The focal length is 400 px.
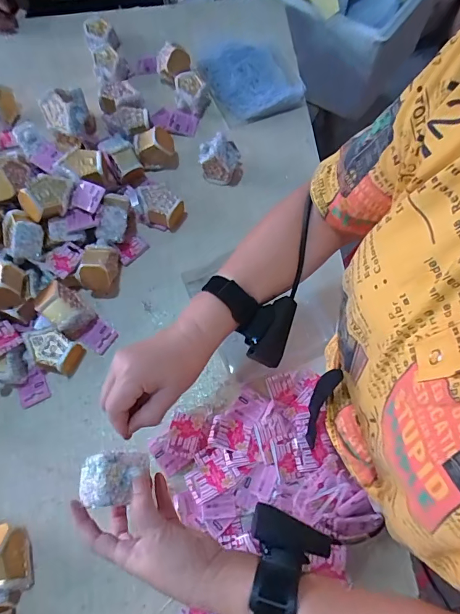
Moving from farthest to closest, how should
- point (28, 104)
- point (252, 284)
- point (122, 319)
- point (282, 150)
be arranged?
point (28, 104)
point (282, 150)
point (122, 319)
point (252, 284)

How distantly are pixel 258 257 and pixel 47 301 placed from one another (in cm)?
36.0

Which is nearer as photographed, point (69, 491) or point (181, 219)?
point (69, 491)

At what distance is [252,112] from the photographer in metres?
0.810

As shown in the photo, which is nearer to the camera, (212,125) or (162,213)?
(162,213)

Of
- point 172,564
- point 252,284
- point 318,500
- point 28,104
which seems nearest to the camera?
point 172,564

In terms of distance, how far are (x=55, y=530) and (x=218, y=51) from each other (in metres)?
0.939

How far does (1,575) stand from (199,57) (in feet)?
3.118

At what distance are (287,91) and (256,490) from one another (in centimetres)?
75.2

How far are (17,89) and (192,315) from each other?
91.2cm

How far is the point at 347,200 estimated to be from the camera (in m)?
0.367

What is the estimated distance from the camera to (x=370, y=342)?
0.324 metres

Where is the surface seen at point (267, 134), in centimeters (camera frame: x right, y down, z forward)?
(7.5, -35.1, 81.2)

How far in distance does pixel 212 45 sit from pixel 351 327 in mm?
777

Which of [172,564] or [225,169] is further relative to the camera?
[225,169]

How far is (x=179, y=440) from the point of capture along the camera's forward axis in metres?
0.580

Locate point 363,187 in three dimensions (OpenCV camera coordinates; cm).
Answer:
(11.4, -10.2, 34.3)

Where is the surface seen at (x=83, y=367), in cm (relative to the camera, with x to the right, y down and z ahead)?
(-23.6, 9.7, 63.6)

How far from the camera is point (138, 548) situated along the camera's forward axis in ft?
1.190

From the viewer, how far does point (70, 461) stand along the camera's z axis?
1.923 ft

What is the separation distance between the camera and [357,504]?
53.6cm

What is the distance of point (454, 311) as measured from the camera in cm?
24.3

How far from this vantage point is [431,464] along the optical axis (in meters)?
0.246
